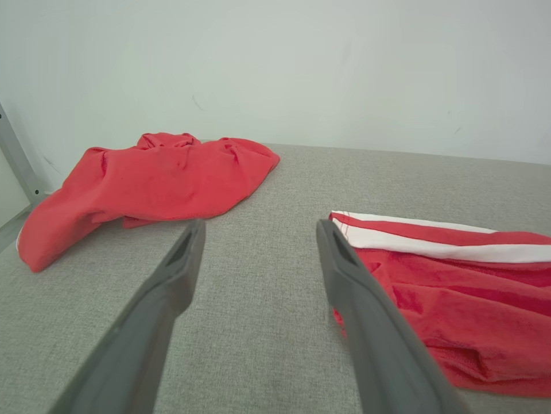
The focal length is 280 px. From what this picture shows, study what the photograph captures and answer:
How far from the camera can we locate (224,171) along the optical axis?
0.307 metres

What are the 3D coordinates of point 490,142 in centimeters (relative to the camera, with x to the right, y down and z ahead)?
(45.0, -13.6, 60.2)

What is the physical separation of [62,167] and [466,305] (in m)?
0.881

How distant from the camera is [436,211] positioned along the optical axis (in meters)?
0.303

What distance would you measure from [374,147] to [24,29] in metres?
0.789

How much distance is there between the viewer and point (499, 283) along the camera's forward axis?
0.200 m

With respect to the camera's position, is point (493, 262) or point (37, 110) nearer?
point (493, 262)

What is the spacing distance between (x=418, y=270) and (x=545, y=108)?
59.0cm

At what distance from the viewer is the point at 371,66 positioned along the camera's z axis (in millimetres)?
538

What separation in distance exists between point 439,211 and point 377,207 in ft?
0.211

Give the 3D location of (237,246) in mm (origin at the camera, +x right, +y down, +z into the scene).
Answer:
(-34, 35, 250)

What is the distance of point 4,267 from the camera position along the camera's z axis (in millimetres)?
241

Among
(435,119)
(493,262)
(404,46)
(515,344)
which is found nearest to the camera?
(515,344)

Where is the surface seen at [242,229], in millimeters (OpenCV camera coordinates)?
(-32, 21, 268)

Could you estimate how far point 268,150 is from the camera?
1.248 feet

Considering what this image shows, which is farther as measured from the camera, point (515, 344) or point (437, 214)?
point (437, 214)

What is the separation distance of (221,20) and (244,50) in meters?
0.066

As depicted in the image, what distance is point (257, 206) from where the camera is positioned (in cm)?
29.7

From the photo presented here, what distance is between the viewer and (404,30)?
503 millimetres

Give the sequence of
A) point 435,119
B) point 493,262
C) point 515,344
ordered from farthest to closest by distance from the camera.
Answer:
point 435,119 → point 493,262 → point 515,344

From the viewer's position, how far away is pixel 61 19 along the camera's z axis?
0.516 m

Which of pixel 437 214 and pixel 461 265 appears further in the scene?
pixel 437 214

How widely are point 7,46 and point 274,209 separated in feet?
2.397
